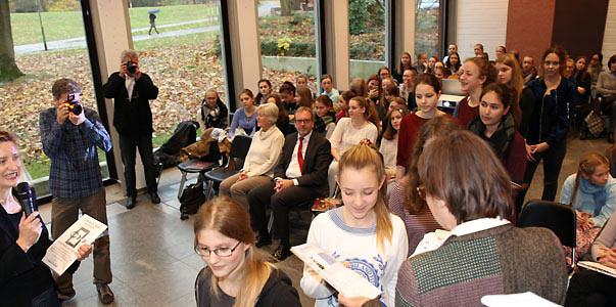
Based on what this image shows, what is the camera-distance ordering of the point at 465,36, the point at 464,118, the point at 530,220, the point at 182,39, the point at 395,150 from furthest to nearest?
the point at 465,36
the point at 182,39
the point at 395,150
the point at 464,118
the point at 530,220

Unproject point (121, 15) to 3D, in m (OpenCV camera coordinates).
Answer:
(-2.28, -1.68, 5.72)

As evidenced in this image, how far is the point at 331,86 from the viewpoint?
7.16 metres

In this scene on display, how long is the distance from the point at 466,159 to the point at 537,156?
130 inches

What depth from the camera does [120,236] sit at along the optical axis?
15.5 feet

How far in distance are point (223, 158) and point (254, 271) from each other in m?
3.98

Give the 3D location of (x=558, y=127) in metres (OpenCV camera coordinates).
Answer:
(2.18, -0.23, 4.09)

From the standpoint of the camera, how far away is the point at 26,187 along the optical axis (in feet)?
7.99

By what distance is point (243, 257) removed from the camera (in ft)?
5.50

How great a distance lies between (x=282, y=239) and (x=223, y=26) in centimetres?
396

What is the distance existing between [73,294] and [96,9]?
3.41 m

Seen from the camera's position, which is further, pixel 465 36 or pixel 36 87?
pixel 465 36

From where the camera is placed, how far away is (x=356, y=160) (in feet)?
6.66

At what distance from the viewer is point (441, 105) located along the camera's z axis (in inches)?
229

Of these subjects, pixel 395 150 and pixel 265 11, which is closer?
pixel 395 150

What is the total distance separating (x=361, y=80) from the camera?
19.5ft

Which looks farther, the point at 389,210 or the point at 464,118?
the point at 464,118

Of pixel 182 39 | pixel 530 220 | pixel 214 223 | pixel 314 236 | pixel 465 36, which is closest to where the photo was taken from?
pixel 214 223

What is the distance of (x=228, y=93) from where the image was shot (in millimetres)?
7184

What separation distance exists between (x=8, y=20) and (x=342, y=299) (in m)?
5.43

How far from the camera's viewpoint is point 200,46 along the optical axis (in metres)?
6.91

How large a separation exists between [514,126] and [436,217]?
2.17 metres

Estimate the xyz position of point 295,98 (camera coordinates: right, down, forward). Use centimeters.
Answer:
(-17, -75, 644)
